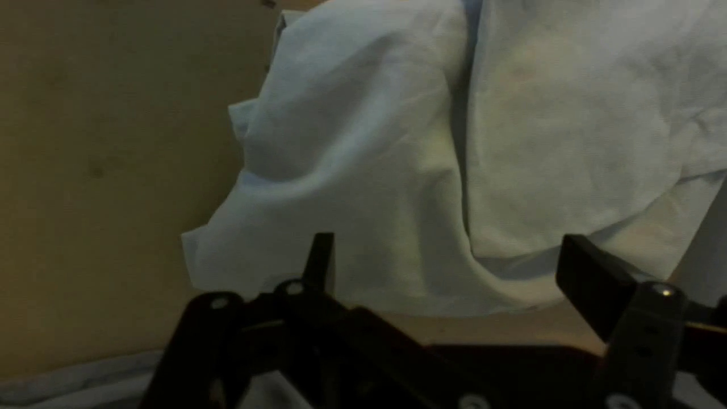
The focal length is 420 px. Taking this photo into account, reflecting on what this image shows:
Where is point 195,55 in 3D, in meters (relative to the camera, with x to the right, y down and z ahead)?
(-0.082, -0.072, 0.201)

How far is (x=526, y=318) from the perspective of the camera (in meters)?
0.360

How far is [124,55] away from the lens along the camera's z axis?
19.2cm

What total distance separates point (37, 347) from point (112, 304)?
0.047 meters

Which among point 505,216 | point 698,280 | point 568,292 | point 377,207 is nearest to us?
point 568,292

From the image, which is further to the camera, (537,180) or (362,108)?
(537,180)

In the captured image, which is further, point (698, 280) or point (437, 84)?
point (698, 280)

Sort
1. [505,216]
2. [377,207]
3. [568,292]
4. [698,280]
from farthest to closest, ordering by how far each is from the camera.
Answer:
[698,280]
[505,216]
[377,207]
[568,292]

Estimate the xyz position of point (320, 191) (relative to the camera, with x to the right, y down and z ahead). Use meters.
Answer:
(-0.021, -0.007, 0.189)

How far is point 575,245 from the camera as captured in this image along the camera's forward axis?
147mm

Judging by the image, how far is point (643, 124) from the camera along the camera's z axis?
0.248 m

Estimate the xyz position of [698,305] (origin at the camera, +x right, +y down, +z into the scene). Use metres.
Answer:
(0.094, 0.028, 0.118)

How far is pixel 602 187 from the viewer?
0.826 feet

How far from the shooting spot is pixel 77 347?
24.2 cm

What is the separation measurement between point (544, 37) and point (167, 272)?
24.2cm

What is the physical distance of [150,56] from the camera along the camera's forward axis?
0.195 meters

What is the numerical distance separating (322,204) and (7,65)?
5.80 inches

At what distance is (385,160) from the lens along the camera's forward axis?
0.611 feet

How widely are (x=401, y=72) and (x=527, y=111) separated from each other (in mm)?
84

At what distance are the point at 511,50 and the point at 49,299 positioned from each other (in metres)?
0.276

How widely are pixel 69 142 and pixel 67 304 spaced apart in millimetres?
93

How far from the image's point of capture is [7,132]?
0.622 feet
